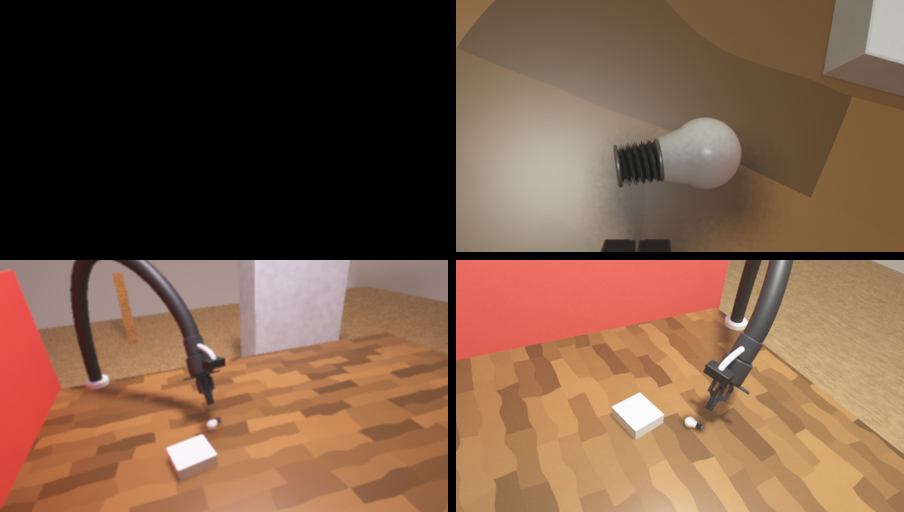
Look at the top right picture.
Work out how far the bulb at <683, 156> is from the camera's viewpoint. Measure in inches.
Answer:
6.2 inches
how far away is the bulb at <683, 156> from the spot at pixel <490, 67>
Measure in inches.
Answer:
3.4 inches
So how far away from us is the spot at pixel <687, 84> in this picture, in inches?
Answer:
7.3 inches
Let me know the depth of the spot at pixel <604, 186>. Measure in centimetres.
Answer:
17.5 centimetres
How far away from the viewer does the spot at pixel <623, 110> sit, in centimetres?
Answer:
18.0 centimetres
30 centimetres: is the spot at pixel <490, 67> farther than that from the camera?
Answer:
No
